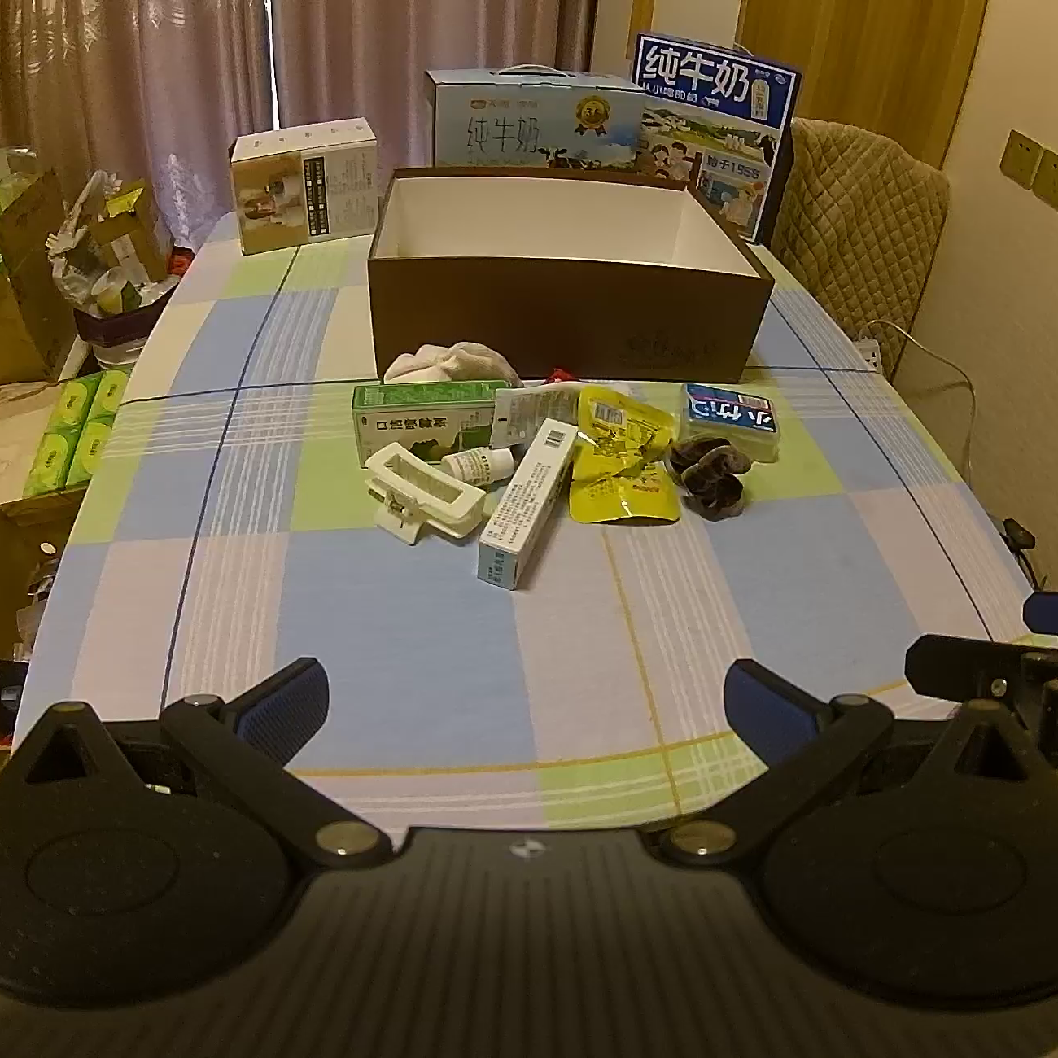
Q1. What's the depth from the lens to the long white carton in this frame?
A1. 36.4cm

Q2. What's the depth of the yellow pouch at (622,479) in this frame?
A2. 43.4cm

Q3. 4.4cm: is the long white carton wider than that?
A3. no

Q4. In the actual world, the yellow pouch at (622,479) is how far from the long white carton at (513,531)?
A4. 10.9cm

